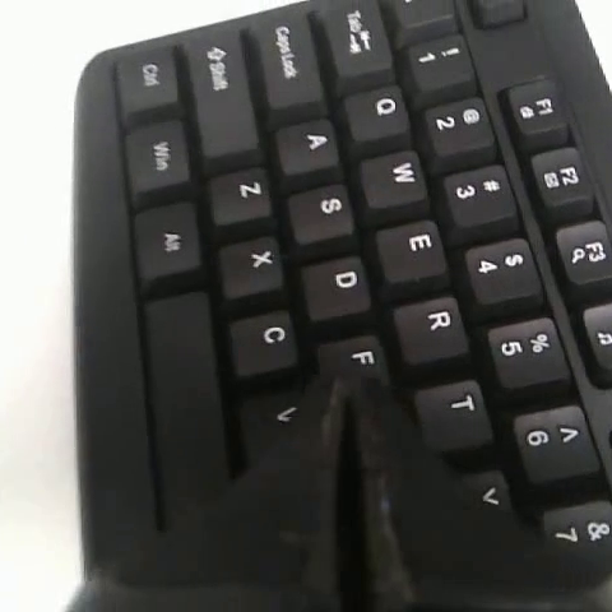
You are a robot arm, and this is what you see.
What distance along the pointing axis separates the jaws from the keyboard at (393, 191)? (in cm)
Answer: I'd say 4.7cm.
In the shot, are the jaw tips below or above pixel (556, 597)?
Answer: In the shot, the jaw tips are above pixel (556, 597).
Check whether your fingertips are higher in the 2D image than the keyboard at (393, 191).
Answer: No.
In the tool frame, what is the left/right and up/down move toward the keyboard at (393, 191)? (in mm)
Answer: It's 12mm to the right and 41mm up.
